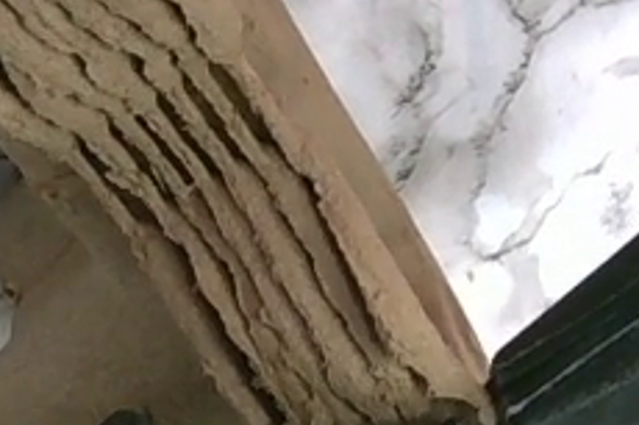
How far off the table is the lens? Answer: 19.4 cm
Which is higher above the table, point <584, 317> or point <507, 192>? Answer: point <584, 317>
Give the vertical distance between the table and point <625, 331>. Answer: 11.8 cm
